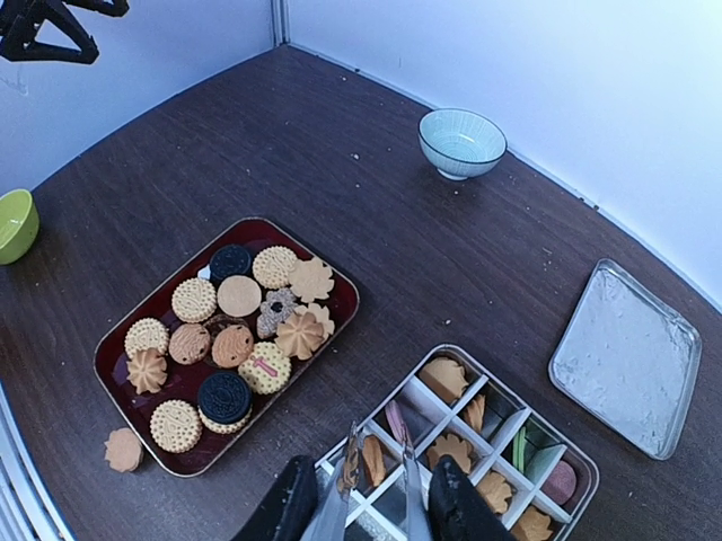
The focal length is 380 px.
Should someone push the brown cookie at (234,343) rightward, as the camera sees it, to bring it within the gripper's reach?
yes
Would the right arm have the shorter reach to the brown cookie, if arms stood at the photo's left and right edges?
no
